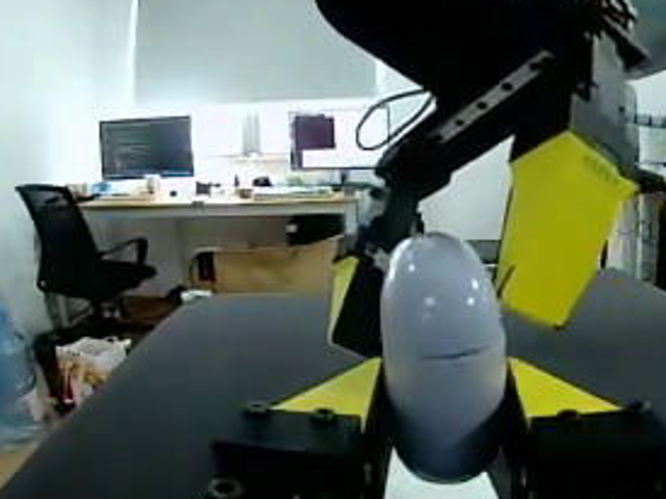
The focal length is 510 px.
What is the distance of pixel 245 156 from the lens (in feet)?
9.086

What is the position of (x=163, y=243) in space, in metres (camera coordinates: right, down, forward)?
(-0.931, -0.009, 2.690)

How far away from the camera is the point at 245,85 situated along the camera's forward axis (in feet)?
8.964

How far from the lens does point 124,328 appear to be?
2.198 meters

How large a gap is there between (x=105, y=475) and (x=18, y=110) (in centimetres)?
249.0

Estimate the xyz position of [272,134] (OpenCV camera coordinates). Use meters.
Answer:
(-0.344, -0.619, 2.754)

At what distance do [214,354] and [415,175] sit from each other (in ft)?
1.326

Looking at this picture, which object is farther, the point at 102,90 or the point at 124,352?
the point at 102,90

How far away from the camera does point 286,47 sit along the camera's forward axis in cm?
267.0

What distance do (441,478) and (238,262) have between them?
133.7cm

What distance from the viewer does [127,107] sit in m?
2.840

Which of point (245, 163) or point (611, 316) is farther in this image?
point (245, 163)

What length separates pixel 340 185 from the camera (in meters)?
2.400

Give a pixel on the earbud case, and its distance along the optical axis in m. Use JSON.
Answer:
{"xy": [439, 352], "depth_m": 0.092}

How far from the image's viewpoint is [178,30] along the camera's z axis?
2.730m

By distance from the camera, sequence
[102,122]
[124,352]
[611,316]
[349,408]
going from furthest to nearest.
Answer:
[102,122] > [124,352] > [611,316] > [349,408]

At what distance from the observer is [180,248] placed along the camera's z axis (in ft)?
8.803

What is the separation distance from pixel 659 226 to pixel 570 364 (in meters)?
2.425
